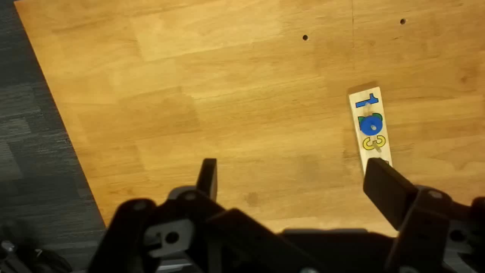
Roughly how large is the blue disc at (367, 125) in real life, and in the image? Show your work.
Real size ≈ 3.9 cm
Opposite edges: (360, 127), (382, 123)
Size in the image = √((382 − 360)² + (127 − 123)²) = 22 px
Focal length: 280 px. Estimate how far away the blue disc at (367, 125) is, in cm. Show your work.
Distance from the camera = focal length × real size ÷ size in the image = 280 × 3.9 ÷ 22 = 49.6 cm
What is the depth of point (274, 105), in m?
0.536
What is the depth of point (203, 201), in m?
0.111
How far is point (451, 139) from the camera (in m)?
0.517
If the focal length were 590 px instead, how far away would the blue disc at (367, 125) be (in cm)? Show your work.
Distance from the camera = focal length × real size ÷ size in the image = 590 × 3.9 ÷ 22 = 104.6 cm
